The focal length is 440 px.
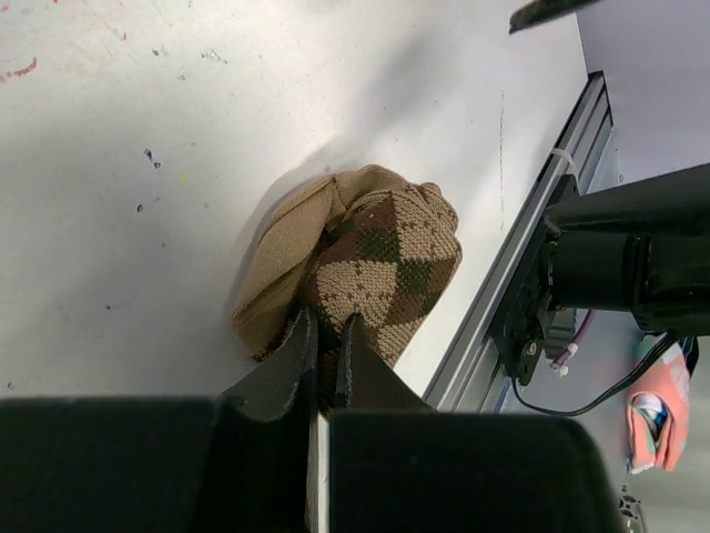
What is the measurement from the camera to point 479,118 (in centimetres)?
29.2

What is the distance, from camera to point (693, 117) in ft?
1.603

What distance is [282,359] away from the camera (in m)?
0.100

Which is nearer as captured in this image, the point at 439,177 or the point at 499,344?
the point at 439,177

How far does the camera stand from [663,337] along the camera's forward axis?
300 mm

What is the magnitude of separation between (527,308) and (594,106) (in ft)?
1.000

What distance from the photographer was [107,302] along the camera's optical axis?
127 millimetres

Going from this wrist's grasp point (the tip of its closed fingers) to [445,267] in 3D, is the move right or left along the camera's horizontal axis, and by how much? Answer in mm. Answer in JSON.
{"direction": "right", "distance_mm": 38}

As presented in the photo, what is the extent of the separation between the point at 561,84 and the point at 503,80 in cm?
13.7

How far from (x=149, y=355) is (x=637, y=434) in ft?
2.287

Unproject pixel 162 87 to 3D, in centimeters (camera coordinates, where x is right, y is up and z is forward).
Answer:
(-6.1, 5.8, 13.7)

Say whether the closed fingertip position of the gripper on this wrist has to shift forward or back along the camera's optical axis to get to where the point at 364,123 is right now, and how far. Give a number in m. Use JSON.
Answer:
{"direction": "forward", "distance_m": 0.058}

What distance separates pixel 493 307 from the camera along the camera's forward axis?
1.003 feet

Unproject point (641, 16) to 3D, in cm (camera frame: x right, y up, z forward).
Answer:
(30.1, 26.4, 44.8)

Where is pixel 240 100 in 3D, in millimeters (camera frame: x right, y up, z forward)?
(-41, 62, 158)

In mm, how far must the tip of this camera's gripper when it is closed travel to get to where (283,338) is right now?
21

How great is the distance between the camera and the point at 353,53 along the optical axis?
0.201 meters

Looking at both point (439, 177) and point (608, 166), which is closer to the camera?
point (439, 177)

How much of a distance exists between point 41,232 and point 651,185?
17.2 centimetres

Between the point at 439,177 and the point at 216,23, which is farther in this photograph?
the point at 439,177

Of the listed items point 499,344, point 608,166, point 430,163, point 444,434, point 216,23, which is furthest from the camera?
point 608,166

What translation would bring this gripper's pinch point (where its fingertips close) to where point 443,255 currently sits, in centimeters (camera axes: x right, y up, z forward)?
(3.7, 2.2, 0.0)

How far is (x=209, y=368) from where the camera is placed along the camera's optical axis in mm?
150

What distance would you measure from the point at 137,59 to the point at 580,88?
1.535 ft

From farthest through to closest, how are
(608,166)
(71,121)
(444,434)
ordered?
1. (608,166)
2. (71,121)
3. (444,434)

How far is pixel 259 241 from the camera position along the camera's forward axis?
0.165 meters

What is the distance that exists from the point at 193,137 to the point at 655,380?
0.693 metres
